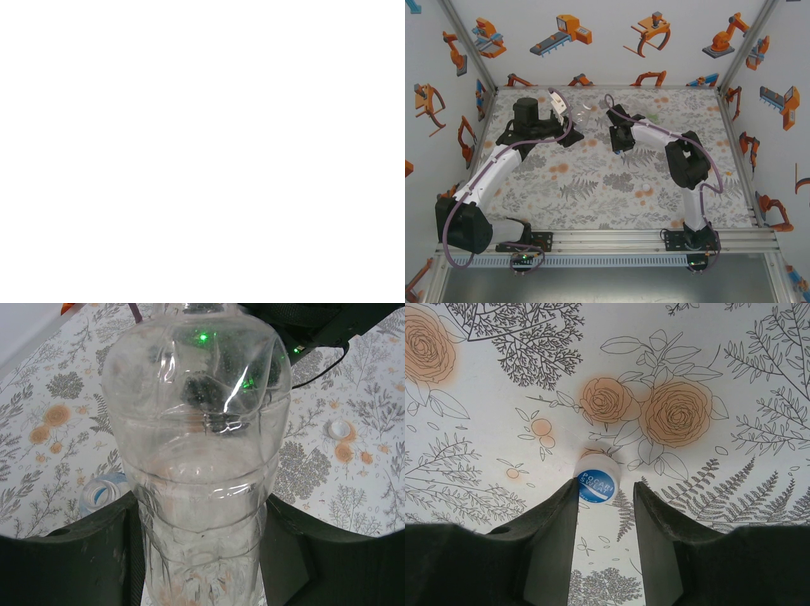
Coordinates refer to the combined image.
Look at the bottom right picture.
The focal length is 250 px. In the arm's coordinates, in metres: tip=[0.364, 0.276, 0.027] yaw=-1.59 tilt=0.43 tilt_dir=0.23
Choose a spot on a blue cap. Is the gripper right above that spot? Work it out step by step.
Blue cap: at (597, 478)
Spot straight below the gripper: (605, 485)
Offset right in the image ≈ -0.005 m
Offset up in the image ≈ 0.006 m
Image right, in the arm's axes = (cos(yaw), sin(yaw)) = (cos(-1.59), sin(-1.59)) = (-0.019, -1.000)
Image up, in the arm's axes = (-sin(yaw), cos(yaw)) = (1.000, -0.019)
Move = offset right * image right + offset up * image up = -0.005 * (-0.019, -1.000) + 0.006 * (1.000, -0.019) = (0.006, 0.005) m
Goal = tip + move = (0.364, 0.276) + (0.006, 0.005) = (0.370, 0.281) m
Distance to move = sqrt(0.006^2 + 0.005^2) = 0.008 m
Lined up (within 0.02 m)? 0.008 < 0.02, so yes
